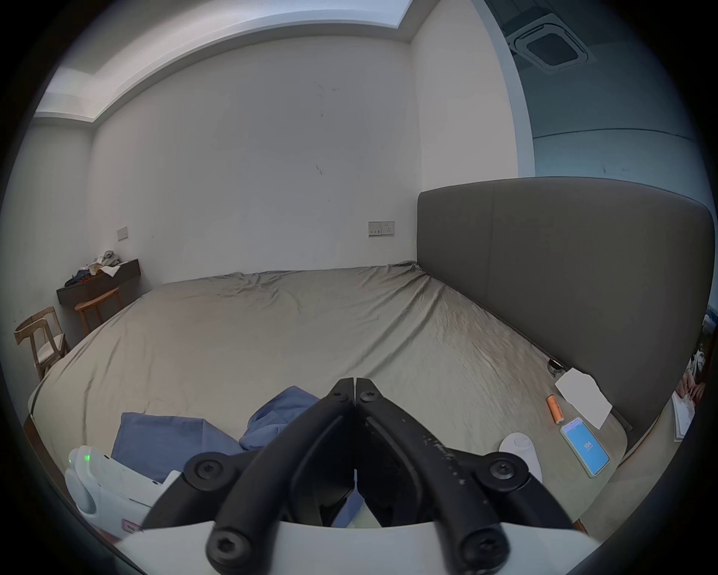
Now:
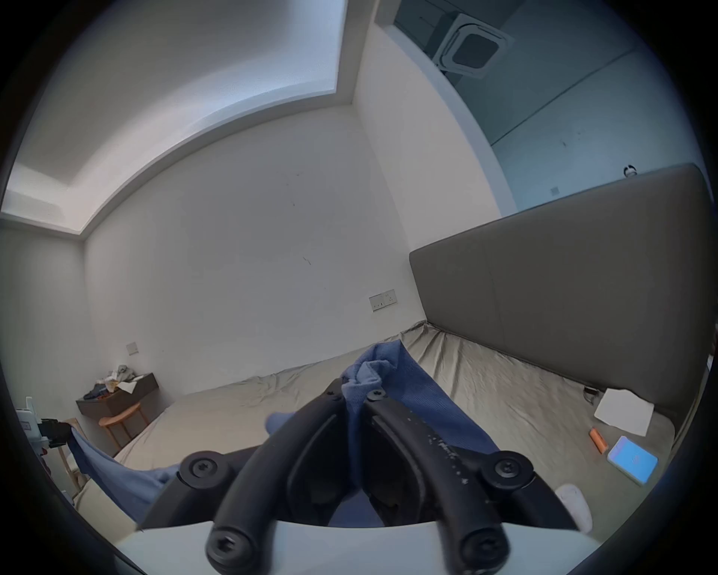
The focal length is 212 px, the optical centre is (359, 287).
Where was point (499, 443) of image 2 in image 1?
[459, 375]
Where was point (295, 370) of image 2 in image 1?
[279, 273]
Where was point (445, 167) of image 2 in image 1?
[480, 122]
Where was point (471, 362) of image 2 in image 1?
[448, 303]
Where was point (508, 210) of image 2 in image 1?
[526, 175]
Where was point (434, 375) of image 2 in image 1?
[411, 304]
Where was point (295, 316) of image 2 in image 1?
[293, 220]
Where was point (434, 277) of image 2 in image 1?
[437, 219]
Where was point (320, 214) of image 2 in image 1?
[344, 131]
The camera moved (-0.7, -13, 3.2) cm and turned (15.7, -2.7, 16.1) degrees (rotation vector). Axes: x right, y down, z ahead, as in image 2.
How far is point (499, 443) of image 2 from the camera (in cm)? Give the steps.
In image 1: (459, 375)
Lens distortion: too large to triangulate
Estimated depth ≈ 34.5 cm
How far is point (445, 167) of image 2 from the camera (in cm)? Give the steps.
In image 1: (480, 122)
Lens distortion: too large to triangulate
Estimated depth ≈ 78.1 cm
